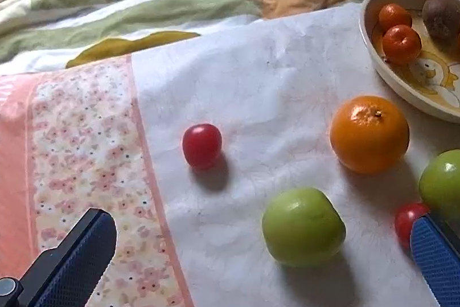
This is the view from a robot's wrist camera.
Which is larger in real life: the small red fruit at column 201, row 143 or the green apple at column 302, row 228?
The green apple
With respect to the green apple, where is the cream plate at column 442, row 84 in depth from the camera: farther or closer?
Farther
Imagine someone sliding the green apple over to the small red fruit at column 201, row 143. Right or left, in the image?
Left
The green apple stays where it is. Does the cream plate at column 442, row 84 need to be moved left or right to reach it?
Left
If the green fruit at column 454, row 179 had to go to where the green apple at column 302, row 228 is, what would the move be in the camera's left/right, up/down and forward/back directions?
11 cm to the left, then 2 cm down, then 2 cm back
